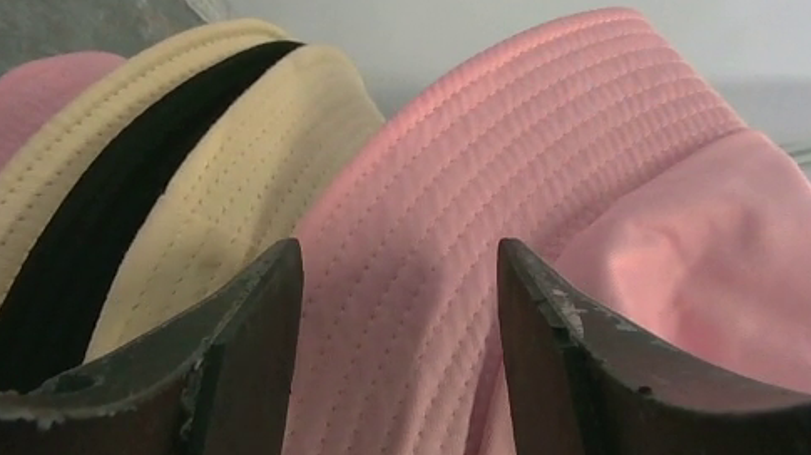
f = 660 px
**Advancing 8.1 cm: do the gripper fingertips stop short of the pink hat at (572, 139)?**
no

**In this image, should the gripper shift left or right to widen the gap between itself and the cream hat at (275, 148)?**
right

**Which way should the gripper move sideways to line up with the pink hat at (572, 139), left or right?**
right

